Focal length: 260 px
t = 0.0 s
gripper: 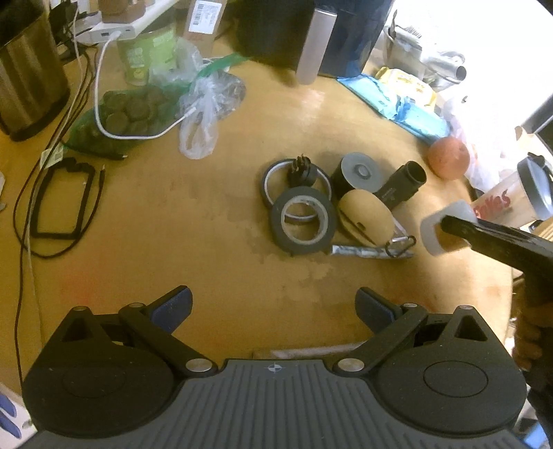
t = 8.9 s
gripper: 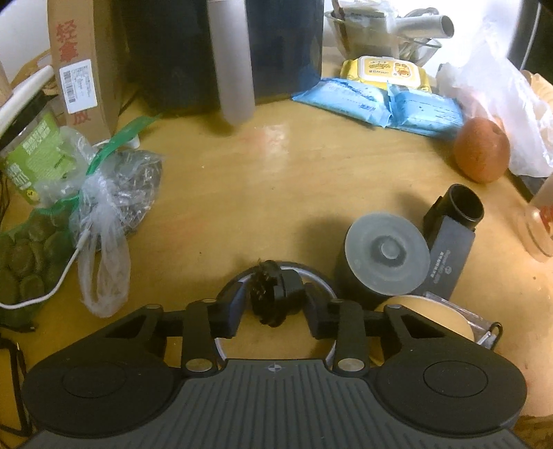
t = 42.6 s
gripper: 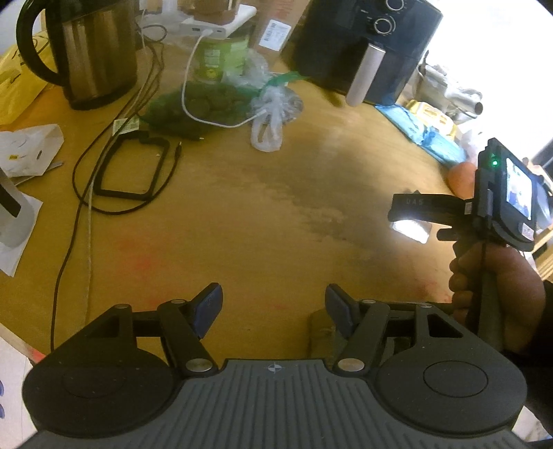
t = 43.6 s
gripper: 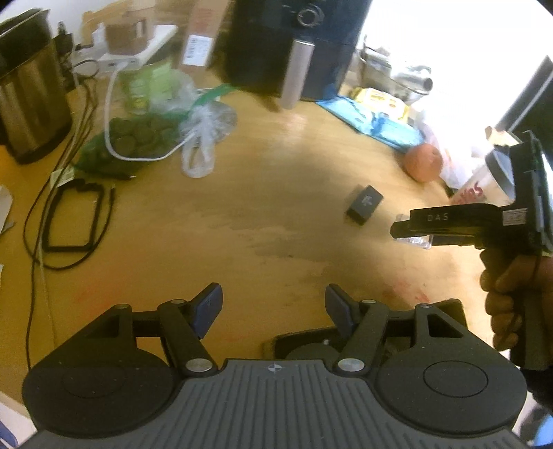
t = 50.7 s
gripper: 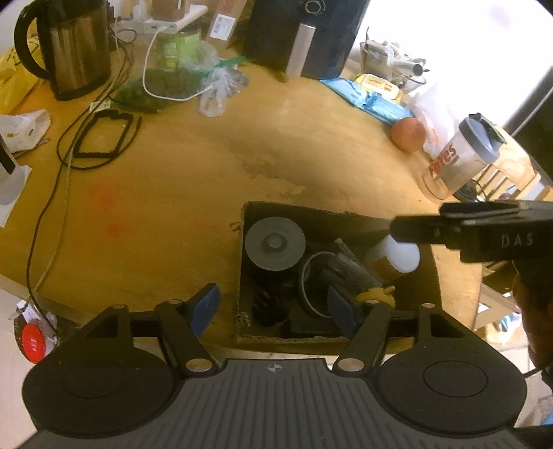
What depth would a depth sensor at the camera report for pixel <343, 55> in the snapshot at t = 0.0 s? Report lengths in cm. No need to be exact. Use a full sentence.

Pixel <343, 55> in the snapshot at t = 0.0 s lies at roughly 36 centimeters from the camera.

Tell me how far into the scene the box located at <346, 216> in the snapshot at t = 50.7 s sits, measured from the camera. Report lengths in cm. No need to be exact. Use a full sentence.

Relative to the camera, the box located at <346, 216> in the snapshot at t = 50.7 s sits at a depth of 27 centimeters.

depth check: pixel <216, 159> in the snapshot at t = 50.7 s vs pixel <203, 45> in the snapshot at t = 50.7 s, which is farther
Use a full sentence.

Measured from the camera, the farther of pixel <216, 159> in the snapshot at t = 50.7 s and pixel <203, 45> in the snapshot at t = 50.7 s is pixel <203, 45> in the snapshot at t = 50.7 s.

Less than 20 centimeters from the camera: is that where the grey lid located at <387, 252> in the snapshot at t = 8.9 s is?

yep

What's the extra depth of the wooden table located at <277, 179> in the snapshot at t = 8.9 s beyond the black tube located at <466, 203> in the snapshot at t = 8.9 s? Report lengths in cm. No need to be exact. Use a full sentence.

The range offset of the wooden table located at <277, 179> in the snapshot at t = 8.9 s beyond the black tube located at <466, 203> in the snapshot at t = 8.9 s is 6 centimeters.

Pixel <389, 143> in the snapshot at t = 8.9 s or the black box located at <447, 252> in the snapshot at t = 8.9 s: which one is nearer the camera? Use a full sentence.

Pixel <389, 143> in the snapshot at t = 8.9 s and the black box located at <447, 252> in the snapshot at t = 8.9 s differ in depth, and the closer of them is the black box located at <447, 252> in the snapshot at t = 8.9 s.

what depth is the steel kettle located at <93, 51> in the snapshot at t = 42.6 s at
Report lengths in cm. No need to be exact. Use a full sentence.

The estimated depth of the steel kettle located at <93, 51> in the snapshot at t = 42.6 s from the camera is 26 centimeters.

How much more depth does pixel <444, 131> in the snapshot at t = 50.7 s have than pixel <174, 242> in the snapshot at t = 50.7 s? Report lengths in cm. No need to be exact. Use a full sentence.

Subtracting the depth of pixel <174, 242> in the snapshot at t = 50.7 s from that of pixel <444, 131> in the snapshot at t = 50.7 s gives 15 centimeters.

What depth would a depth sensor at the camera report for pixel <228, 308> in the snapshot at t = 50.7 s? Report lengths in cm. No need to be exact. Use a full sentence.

Pixel <228, 308> in the snapshot at t = 50.7 s sits 27 centimeters from the camera.

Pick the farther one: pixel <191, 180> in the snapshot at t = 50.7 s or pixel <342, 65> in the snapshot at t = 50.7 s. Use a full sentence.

Measured from the camera, the farther of pixel <191, 180> in the snapshot at t = 50.7 s and pixel <342, 65> in the snapshot at t = 50.7 s is pixel <342, 65> in the snapshot at t = 50.7 s.

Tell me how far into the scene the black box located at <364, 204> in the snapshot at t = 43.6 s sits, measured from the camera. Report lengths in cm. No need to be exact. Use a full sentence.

Measured from the camera, the black box located at <364, 204> in the snapshot at t = 43.6 s is 36 centimeters away.

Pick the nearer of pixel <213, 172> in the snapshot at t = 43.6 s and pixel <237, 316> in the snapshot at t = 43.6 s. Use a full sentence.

Pixel <213, 172> in the snapshot at t = 43.6 s and pixel <237, 316> in the snapshot at t = 43.6 s differ in depth, and the closer of them is pixel <237, 316> in the snapshot at t = 43.6 s.

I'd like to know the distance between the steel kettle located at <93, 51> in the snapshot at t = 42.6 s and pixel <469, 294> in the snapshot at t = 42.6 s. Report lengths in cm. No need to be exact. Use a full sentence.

The actual distance between the steel kettle located at <93, 51> in the snapshot at t = 42.6 s and pixel <469, 294> in the snapshot at t = 42.6 s is close to 59 centimeters.

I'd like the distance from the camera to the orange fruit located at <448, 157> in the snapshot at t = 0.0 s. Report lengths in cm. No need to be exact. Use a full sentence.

From the lens, the orange fruit located at <448, 157> in the snapshot at t = 0.0 s is about 34 centimeters away.

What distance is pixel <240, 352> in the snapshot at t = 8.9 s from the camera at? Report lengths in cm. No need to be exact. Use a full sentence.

The range from the camera to pixel <240, 352> in the snapshot at t = 8.9 s is 15 centimeters.

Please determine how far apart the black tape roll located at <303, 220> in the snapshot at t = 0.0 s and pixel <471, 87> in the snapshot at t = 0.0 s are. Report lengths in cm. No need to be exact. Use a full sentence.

The estimated distance from pixel <471, 87> in the snapshot at t = 0.0 s to the black tape roll located at <303, 220> in the snapshot at t = 0.0 s is 52 centimeters.

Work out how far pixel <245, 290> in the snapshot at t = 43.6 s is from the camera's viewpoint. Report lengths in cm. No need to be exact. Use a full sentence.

Measured from the camera, pixel <245, 290> in the snapshot at t = 43.6 s is 28 centimeters away.

